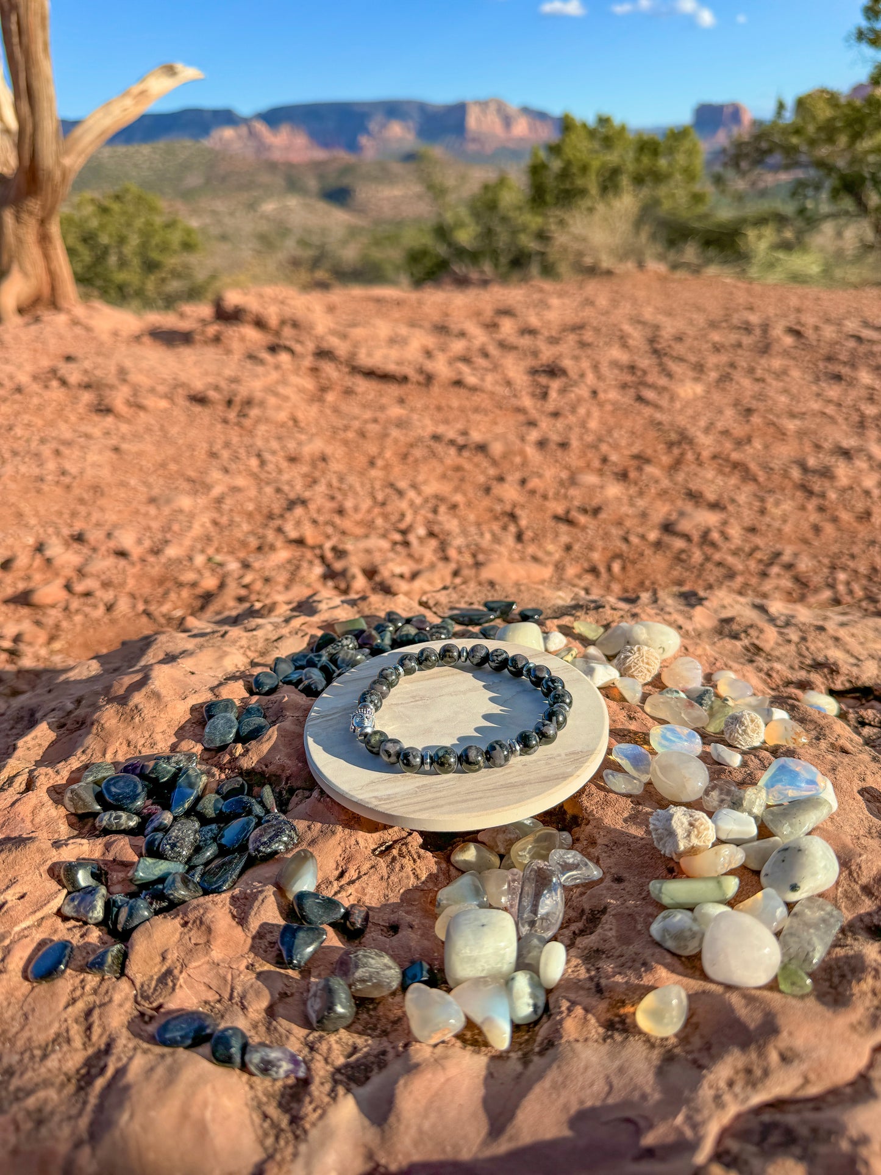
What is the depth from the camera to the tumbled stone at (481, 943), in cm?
22.2
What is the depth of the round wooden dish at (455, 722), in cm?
27.4
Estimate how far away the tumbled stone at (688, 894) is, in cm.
23.2
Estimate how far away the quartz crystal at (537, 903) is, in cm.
23.8
